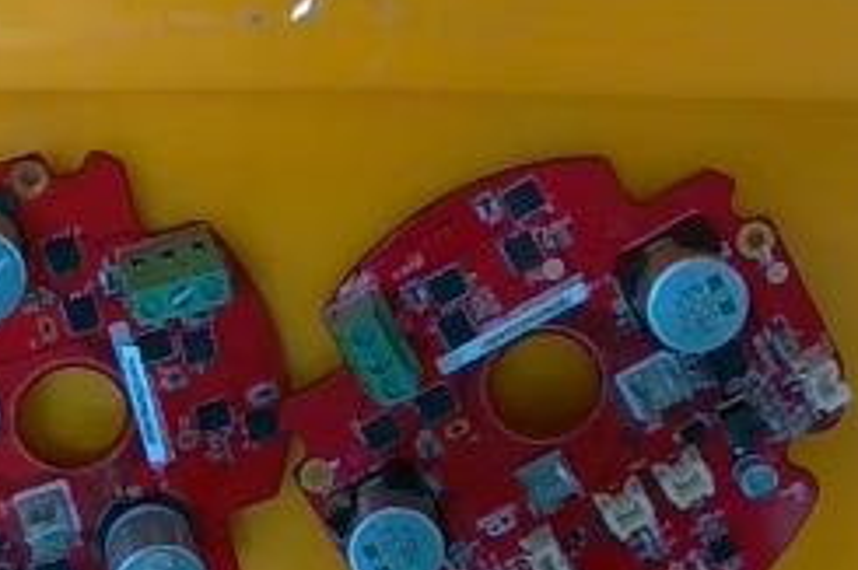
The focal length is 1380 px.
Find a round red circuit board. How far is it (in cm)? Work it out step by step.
Location: (684, 470)
Opposite edges: (330, 530), (806, 292)
Apparent size = sqrt((806 - 330)^2 + (530 - 292)^2) = 532 px
Physical size ≈ 9.0 cm
Distance from the camera = focal length * physical size / apparent size = 1380 * 9.0 / 532 = 23.3 cm
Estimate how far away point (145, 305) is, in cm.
22.5
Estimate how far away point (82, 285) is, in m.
0.23
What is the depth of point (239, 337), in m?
0.23
